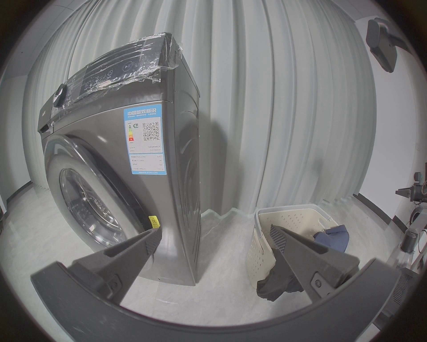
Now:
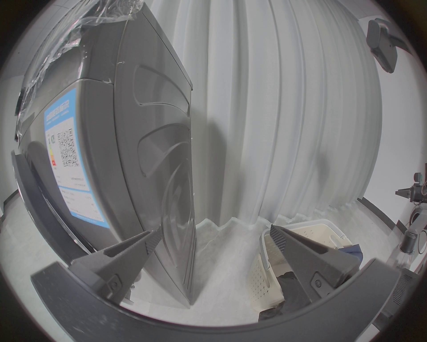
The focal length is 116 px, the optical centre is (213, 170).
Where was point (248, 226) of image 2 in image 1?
[247, 216]
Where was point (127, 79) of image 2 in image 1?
[176, 100]
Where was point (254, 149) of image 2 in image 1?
[251, 146]
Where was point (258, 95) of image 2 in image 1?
[254, 100]
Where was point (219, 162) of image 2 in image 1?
[221, 157]
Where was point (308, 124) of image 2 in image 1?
[299, 124]
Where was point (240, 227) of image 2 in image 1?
[239, 216]
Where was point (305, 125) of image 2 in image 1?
[297, 125]
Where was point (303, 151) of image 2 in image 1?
[295, 147]
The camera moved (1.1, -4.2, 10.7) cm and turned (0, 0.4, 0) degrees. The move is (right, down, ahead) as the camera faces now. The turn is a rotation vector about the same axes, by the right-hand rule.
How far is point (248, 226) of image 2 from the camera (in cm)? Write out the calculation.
Match in image 1: (247, 216)
Lens distortion: too large to triangulate
Depth by eye ≈ 79.3 cm
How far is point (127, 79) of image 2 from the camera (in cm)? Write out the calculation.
Match in image 1: (176, 100)
Lens distortion: too large to triangulate
Depth by eye ≈ 7.0 cm
